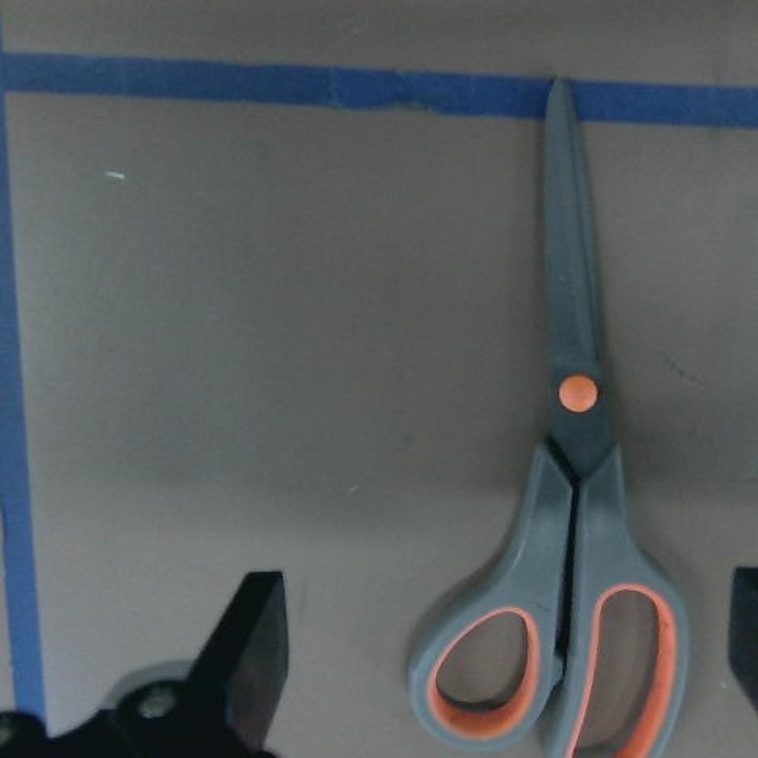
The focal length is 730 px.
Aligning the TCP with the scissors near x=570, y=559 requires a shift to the right.
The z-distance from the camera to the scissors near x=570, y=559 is 8.1 inches.
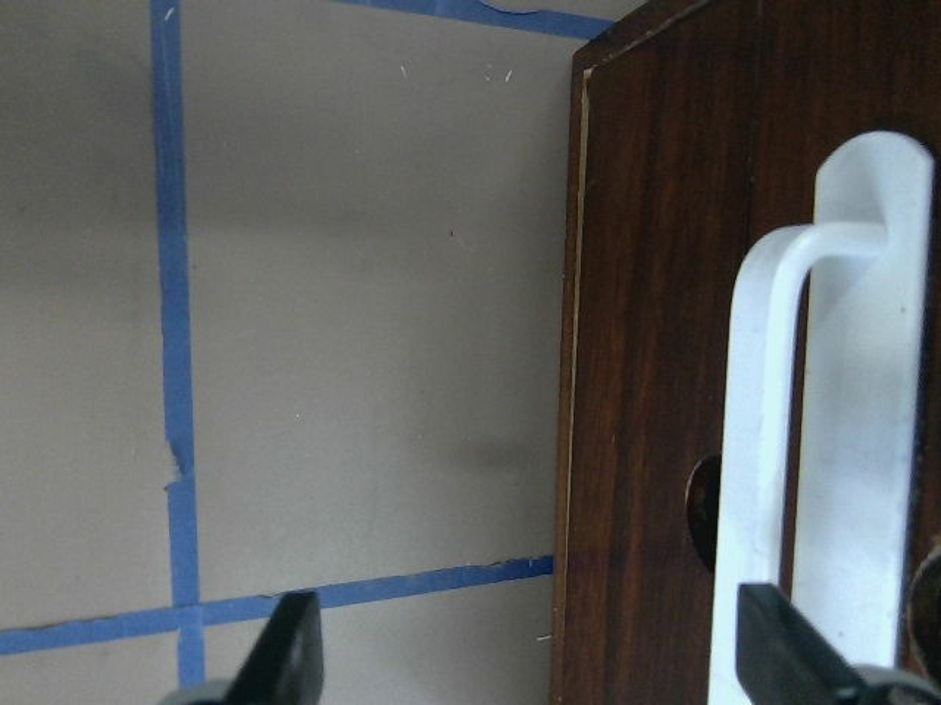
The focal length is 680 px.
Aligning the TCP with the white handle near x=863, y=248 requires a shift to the right.
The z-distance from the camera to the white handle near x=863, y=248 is 5.9 inches.
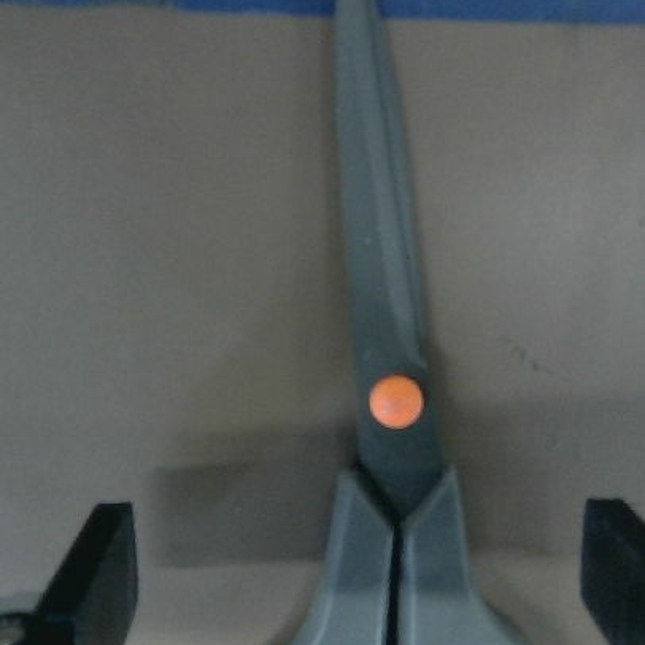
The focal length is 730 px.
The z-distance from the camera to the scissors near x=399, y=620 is 5.8 inches.
